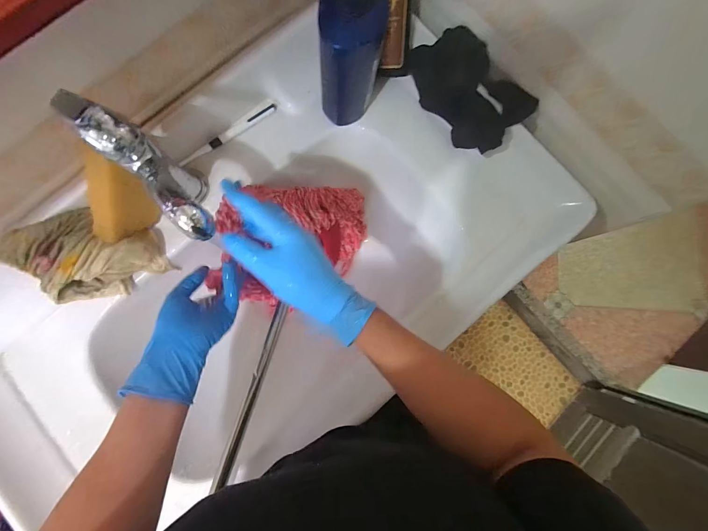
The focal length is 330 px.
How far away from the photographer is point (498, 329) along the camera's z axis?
1.27 metres

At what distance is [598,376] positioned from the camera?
4.040ft

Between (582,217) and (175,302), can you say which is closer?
(175,302)

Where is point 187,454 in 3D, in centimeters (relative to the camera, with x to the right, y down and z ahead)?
(-23.9, 27.0, 46.8)

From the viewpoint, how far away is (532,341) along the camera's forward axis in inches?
50.17

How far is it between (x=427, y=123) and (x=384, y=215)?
0.518 ft

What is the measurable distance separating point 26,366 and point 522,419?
62.9 cm

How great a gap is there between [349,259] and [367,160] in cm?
17.0

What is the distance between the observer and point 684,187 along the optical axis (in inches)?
14.24

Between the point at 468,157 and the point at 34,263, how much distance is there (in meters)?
0.59

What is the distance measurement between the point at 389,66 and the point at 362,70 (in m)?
0.13

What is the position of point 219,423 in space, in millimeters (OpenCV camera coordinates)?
(-209, 244, 506)

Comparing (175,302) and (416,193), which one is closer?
(175,302)

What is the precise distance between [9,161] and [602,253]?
5.271ft

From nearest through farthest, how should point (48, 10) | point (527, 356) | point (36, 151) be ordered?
point (48, 10) → point (36, 151) → point (527, 356)

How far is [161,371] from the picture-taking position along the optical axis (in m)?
0.34

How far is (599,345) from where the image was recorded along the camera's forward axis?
1214 millimetres

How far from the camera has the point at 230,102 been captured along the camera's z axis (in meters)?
0.46

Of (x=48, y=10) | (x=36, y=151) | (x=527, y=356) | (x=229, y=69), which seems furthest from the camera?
(x=527, y=356)

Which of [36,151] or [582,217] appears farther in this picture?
[582,217]

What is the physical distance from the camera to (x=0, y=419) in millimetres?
427

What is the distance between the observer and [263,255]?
0.30 metres

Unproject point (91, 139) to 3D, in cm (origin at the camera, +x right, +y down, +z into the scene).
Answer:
(-24.2, -11.6, 30.0)
